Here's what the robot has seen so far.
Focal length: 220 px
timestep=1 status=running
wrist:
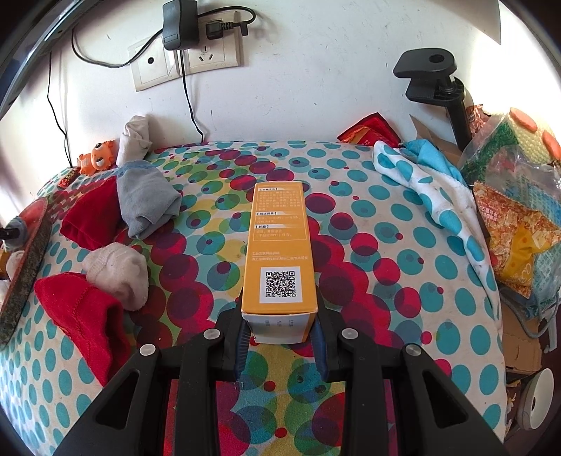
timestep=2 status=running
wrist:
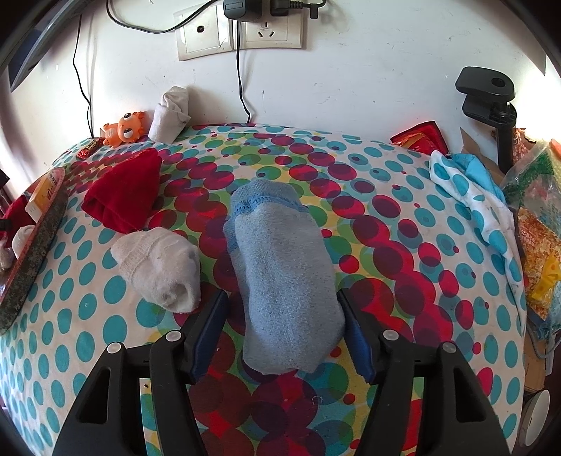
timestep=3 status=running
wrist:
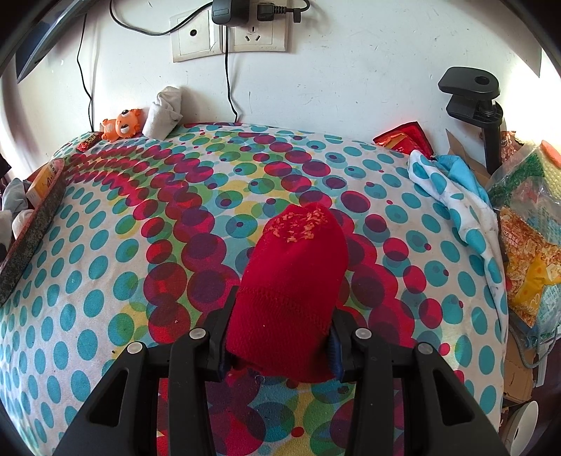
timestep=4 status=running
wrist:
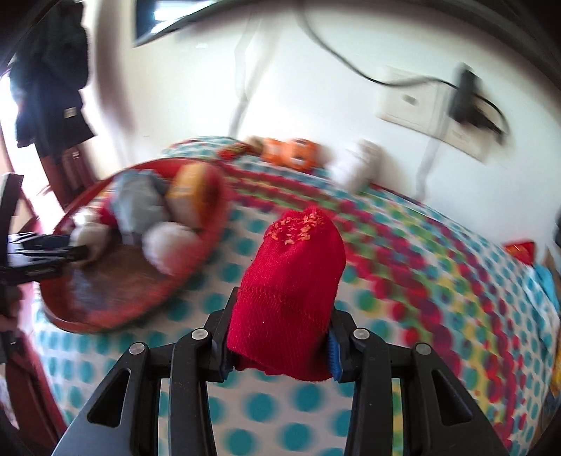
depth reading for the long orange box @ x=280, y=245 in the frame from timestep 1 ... 102 millimeters
